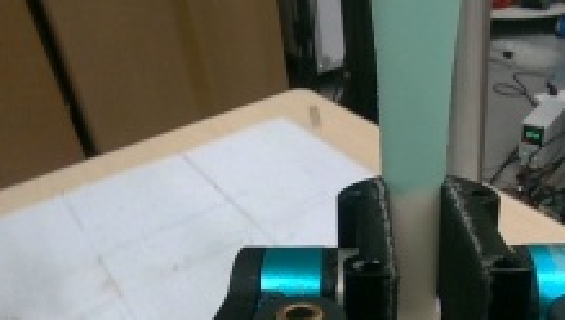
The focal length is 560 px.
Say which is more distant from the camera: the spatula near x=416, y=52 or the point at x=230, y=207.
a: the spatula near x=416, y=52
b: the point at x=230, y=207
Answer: b: the point at x=230, y=207
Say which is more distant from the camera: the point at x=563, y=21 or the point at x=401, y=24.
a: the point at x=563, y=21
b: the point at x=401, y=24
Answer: a: the point at x=563, y=21
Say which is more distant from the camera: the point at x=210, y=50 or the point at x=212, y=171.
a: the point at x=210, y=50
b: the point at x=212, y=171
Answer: a: the point at x=210, y=50
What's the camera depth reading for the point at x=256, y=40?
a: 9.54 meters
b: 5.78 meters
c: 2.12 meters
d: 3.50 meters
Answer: c: 2.12 meters
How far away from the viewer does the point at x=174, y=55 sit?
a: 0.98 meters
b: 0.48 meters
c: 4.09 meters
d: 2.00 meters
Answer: d: 2.00 meters
